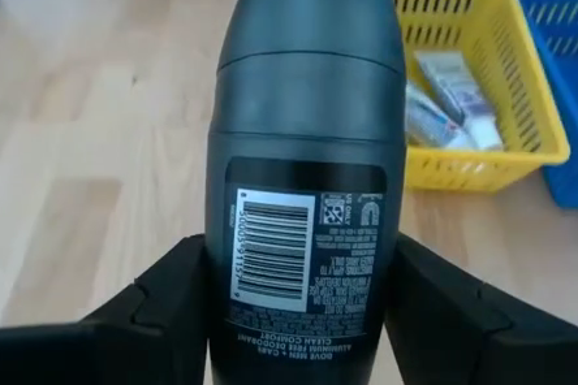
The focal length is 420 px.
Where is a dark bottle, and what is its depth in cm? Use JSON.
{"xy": [306, 161], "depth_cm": 7.8}
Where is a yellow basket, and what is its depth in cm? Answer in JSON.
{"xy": [458, 9], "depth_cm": 29.4}
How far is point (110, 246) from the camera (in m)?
0.251
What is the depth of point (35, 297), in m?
0.236
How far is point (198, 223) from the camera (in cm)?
25.6
